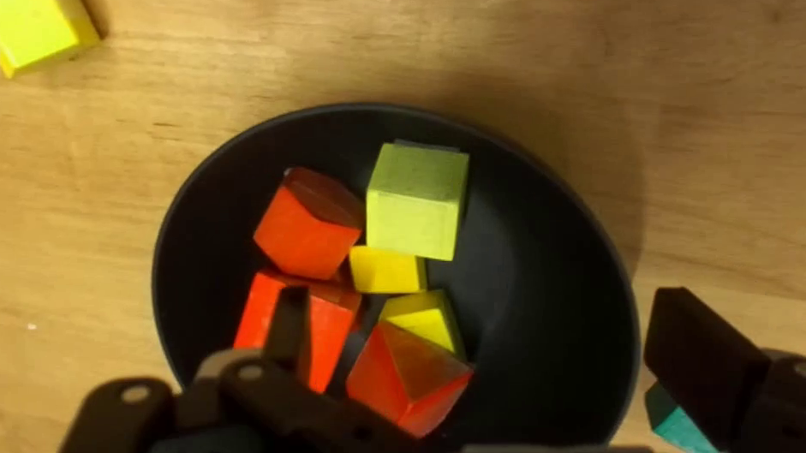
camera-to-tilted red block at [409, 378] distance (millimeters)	241
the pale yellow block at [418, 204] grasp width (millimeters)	34
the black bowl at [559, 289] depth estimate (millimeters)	242
